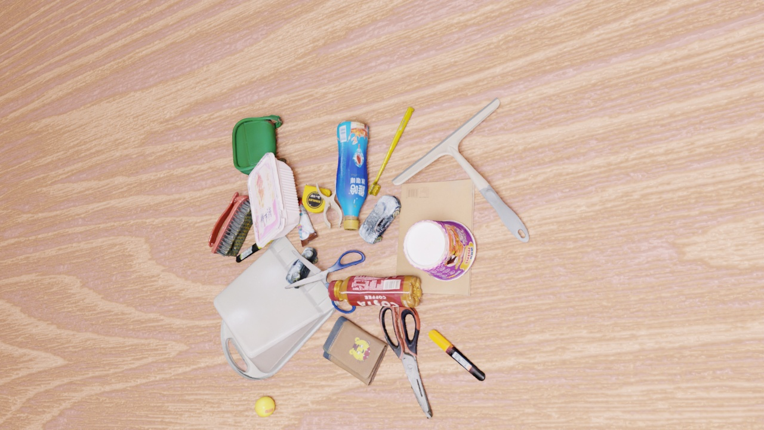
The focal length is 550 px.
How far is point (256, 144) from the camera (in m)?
1.201
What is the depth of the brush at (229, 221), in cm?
123.4
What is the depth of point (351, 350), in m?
1.030
